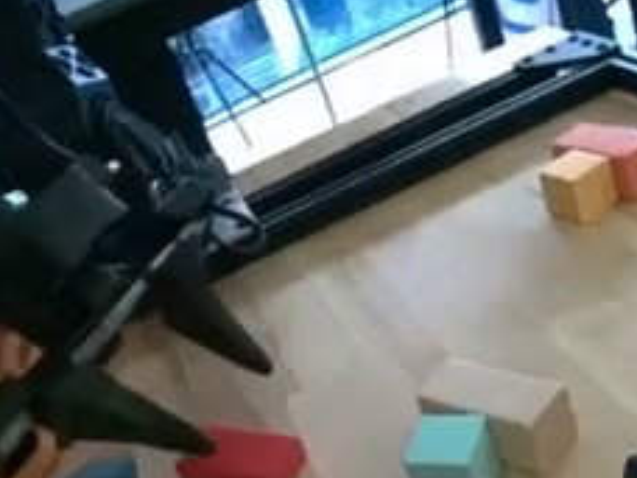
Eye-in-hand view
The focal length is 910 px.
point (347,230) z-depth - 25.1 inches
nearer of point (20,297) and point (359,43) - point (20,297)
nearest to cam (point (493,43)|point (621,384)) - point (621,384)
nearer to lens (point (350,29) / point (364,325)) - point (364,325)
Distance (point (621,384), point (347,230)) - 10.5 inches
